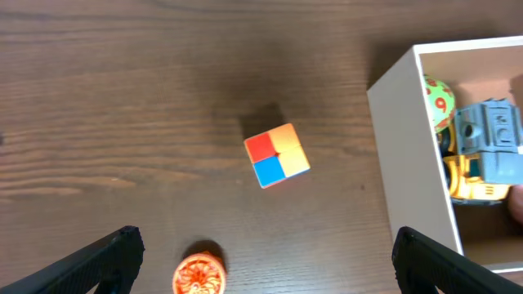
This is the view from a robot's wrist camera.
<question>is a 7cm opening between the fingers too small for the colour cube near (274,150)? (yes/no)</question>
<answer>no</answer>
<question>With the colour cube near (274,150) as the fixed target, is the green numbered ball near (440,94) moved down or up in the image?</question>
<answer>down</answer>
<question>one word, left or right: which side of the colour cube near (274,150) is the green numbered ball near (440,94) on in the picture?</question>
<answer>right</answer>
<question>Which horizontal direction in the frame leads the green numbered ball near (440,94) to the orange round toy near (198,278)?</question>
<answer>left</answer>
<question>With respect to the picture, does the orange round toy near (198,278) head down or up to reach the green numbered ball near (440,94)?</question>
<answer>up</answer>
